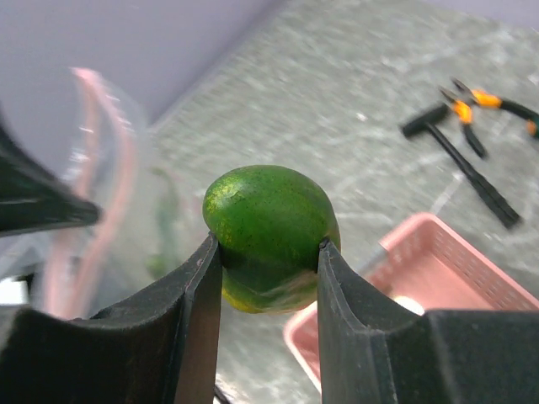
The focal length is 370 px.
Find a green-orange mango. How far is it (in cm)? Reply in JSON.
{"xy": [270, 227], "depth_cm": 12.7}
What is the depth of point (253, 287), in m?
0.135
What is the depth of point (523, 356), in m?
0.031
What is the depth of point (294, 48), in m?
0.712
